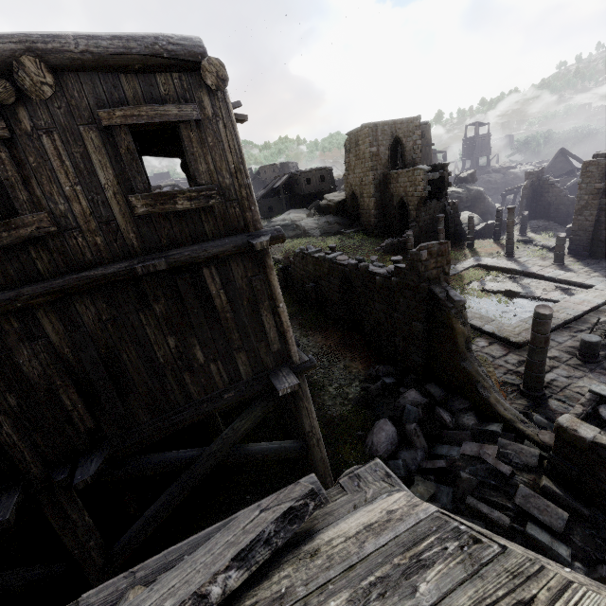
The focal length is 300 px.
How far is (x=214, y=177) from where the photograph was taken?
496 centimetres

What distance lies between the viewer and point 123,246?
4656 mm

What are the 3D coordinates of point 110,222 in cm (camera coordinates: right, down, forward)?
(-287, -121, 451)

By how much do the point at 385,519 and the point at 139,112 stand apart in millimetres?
5447

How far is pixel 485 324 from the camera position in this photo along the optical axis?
49.7ft

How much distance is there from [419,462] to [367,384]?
362 cm

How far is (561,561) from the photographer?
604 cm

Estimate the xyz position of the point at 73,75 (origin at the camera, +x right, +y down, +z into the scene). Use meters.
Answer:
(-3.01, -2.99, 3.97)

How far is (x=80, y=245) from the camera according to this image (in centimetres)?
443

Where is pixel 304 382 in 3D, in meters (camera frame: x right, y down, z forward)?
(0.03, 1.75, 6.70)

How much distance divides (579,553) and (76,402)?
32.8ft

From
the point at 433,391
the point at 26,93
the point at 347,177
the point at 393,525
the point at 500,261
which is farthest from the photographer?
the point at 347,177

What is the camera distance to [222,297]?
5410 millimetres

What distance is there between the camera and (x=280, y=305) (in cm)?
600

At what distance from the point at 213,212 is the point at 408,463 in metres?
8.29

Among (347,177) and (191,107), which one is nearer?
(191,107)

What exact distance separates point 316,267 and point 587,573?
1451cm

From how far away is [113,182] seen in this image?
14.5ft

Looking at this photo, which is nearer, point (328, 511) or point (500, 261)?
point (328, 511)

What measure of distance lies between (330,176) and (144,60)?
46.5 metres

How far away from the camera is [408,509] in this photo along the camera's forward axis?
1890 millimetres

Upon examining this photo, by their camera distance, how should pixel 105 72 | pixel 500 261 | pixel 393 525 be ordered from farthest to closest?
pixel 500 261, pixel 105 72, pixel 393 525

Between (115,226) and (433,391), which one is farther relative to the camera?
(433,391)
